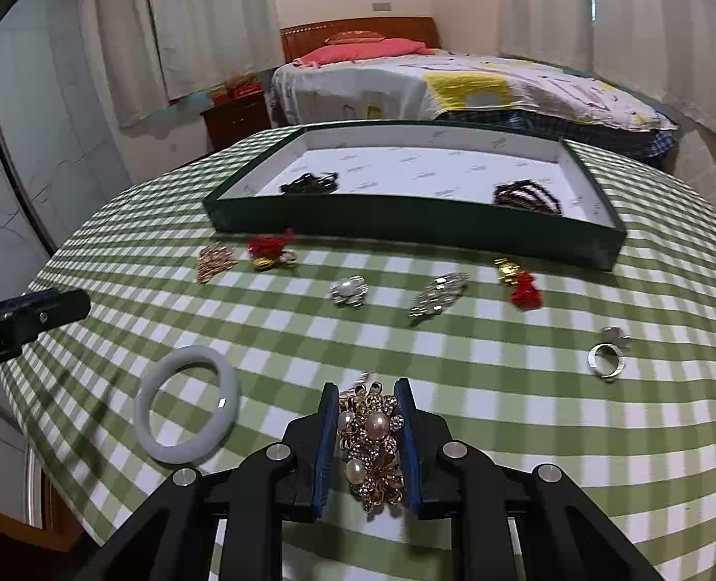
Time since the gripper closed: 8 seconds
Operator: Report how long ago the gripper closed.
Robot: 8 seconds.
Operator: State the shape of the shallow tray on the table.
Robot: Rectangular.
Operator: In this picture, how far from the camera is the surface at 446,241? (in cm)
Robot: around 20.3 cm
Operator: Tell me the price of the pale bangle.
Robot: Can't tell from the photo.
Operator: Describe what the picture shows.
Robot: A gripper holds a sparkly pearl ornament above a green and white checked tablecloth with a bangle, other small jewellery and a shallow tray on it, and a bed stands in the background.
Operator: Depth comparison between the surface at 573,379 and the surface at 190,186: which is farther?
Robot: the surface at 190,186
Operator: Which one is more distant from the lens: the tray @ 414,222 or the pearl brooch @ 371,452?
Robot: the tray
